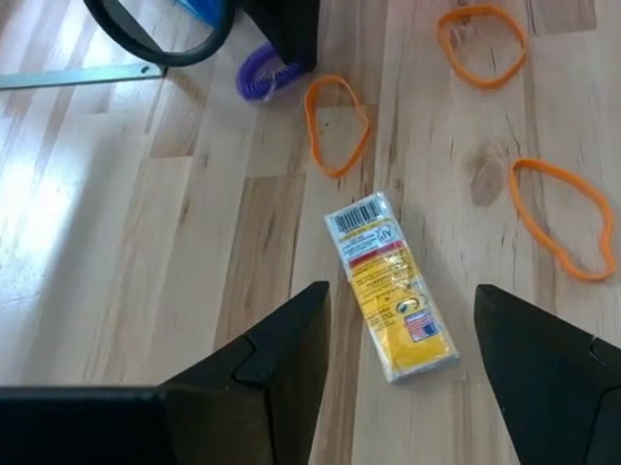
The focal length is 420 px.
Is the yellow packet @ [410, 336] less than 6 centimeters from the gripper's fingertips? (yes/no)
No.
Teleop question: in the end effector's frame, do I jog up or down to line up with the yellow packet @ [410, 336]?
Down.
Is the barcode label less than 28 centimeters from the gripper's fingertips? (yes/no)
Yes.
